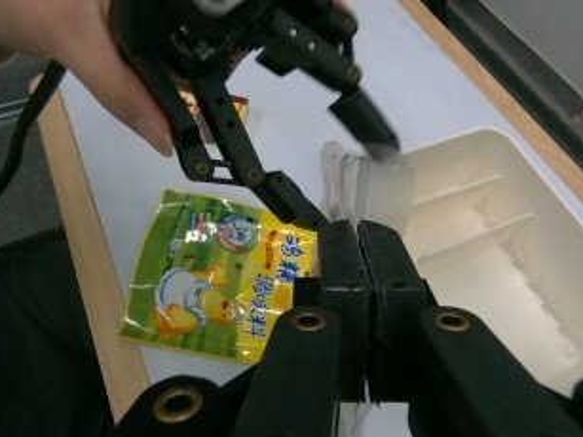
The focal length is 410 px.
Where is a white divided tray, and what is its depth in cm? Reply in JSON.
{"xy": [513, 265], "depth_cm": 42.1}
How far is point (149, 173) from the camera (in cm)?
43.7
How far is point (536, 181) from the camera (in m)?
0.374
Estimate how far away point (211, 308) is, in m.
0.357
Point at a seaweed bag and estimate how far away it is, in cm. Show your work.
Pixel: (223, 261)
Endpoints: (201, 352), (239, 203)
Span in the image = √((239 − 201)² + (352 − 203)²) = 154 px
Real span ≈ 14.2 cm
Depth = focal length × real span / span in the image = 410 × 14.2 / 154 = 37.8 cm
